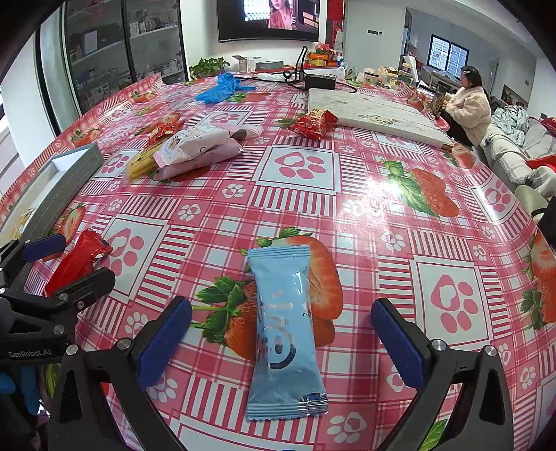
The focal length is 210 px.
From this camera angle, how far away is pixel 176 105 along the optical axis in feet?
1.16

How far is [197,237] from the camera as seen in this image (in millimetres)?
137

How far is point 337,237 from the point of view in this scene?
0.14m

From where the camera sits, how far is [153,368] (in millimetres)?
61

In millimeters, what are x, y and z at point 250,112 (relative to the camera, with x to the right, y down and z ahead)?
(-45, -186, 280)

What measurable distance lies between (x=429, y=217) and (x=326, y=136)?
14.6cm

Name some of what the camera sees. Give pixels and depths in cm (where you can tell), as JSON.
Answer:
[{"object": "red packet", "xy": [75, 260]}, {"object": "lone red snack bag", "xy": [314, 123], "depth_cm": 20.1}, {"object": "pale coat", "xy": [469, 107]}, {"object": "light blue snack packet", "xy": [285, 333], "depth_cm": 8.8}, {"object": "white board", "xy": [375, 115], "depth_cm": 26.9}, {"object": "plant", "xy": [208, 66], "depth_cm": 141.3}]

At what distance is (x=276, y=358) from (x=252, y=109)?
13.06 inches

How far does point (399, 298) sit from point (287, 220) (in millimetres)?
89

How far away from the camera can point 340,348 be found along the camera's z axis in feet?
0.31

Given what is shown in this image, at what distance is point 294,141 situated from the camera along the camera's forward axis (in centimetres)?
21.5

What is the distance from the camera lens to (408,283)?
0.12 m

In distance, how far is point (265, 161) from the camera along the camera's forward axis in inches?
7.49

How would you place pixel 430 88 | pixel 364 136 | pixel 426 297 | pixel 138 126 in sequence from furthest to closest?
pixel 430 88
pixel 138 126
pixel 364 136
pixel 426 297

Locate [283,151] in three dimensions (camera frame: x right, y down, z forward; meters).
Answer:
(0.004, -0.085, 0.201)

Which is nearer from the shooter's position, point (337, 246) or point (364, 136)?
point (337, 246)

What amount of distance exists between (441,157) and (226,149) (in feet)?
0.91

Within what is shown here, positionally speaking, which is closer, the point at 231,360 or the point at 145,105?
the point at 231,360
